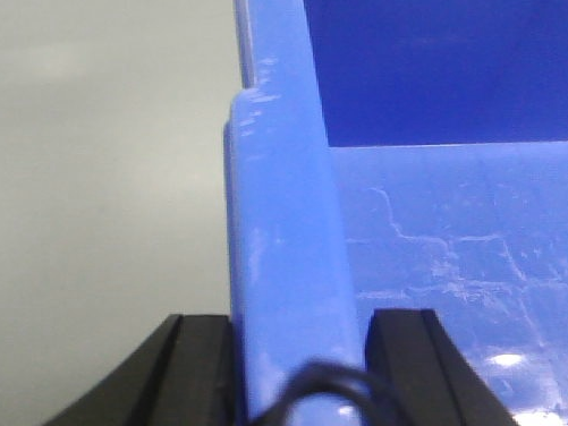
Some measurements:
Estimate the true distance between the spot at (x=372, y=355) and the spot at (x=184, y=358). 0.032m
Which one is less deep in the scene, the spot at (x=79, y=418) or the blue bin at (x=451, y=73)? the spot at (x=79, y=418)
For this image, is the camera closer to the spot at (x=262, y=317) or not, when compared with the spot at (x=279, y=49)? yes
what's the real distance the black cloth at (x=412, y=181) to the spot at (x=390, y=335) not in view
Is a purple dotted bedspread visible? no
